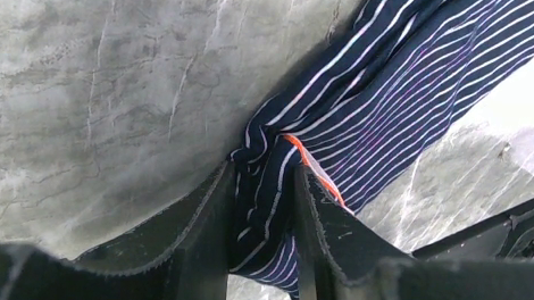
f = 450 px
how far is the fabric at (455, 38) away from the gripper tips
8.7 centimeters
